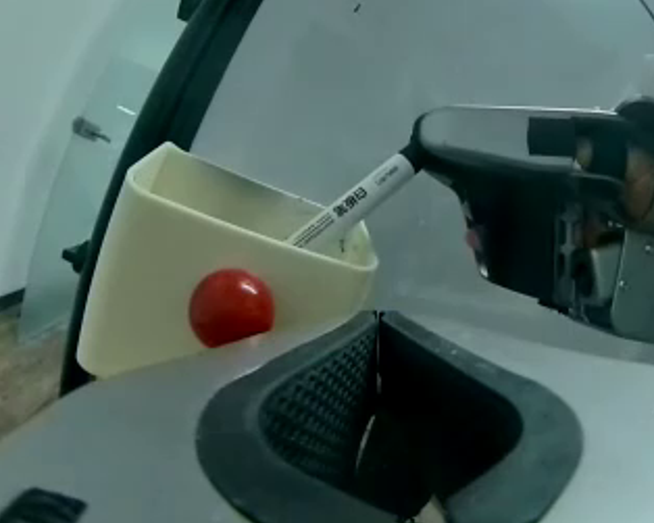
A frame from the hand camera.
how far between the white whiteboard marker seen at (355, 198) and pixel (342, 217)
1.1 centimetres
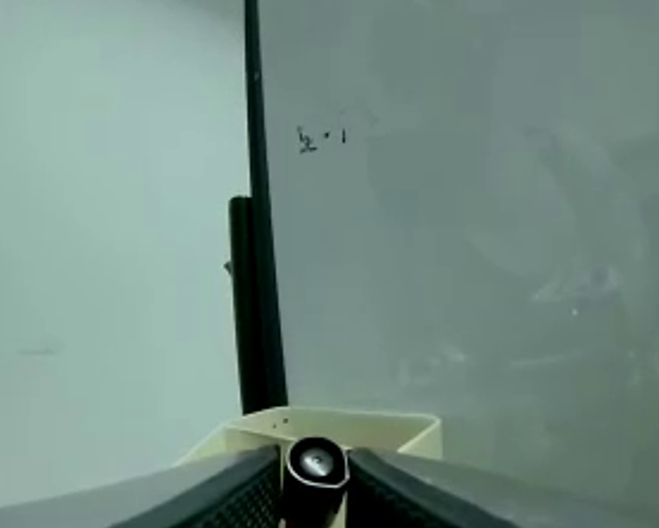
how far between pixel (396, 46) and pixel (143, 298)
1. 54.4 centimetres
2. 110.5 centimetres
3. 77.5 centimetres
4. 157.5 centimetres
2
